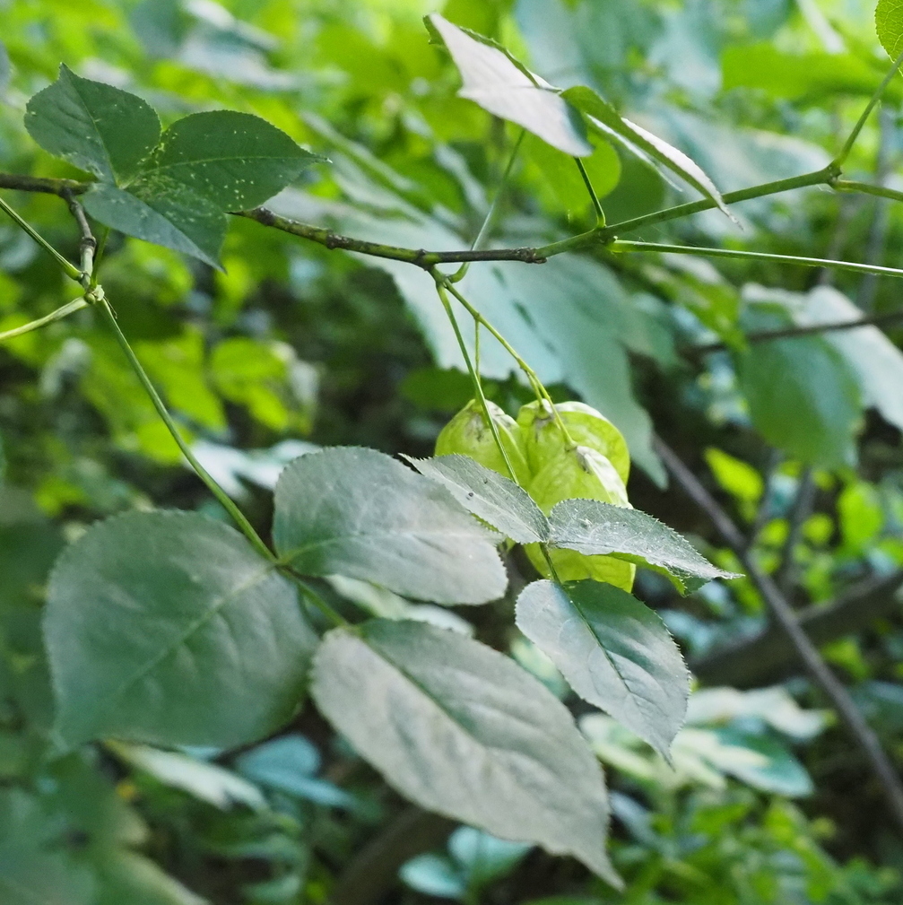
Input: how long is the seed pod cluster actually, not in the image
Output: My estimate is 67 mm.
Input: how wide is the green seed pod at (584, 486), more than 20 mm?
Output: yes
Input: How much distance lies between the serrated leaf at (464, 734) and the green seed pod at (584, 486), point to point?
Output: About 107 mm, straight-line.
